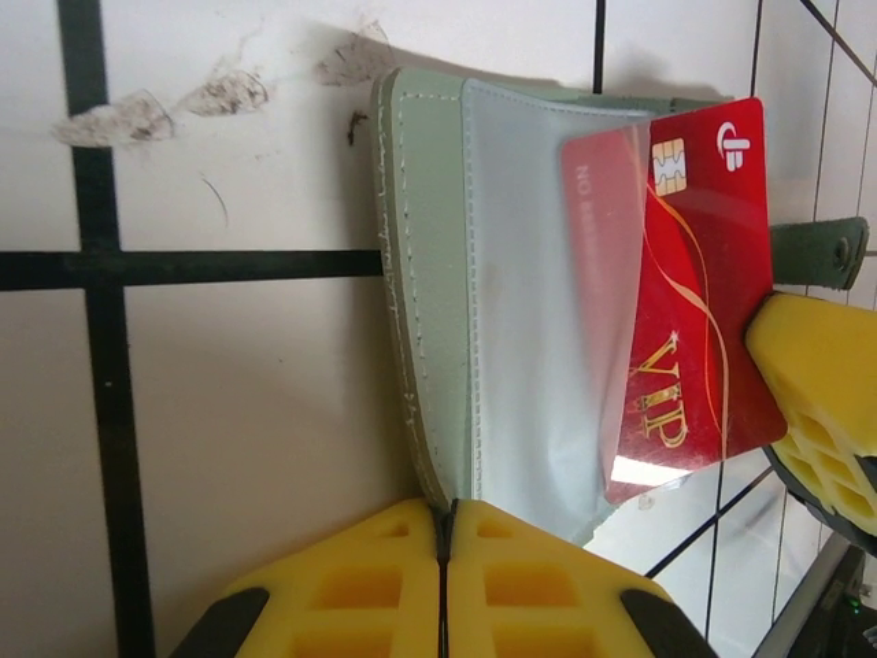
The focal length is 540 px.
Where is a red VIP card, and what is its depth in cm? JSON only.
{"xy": [674, 185], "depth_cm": 11.7}
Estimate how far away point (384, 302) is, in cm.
8.7
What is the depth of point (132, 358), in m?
0.06
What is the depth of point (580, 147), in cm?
10.3
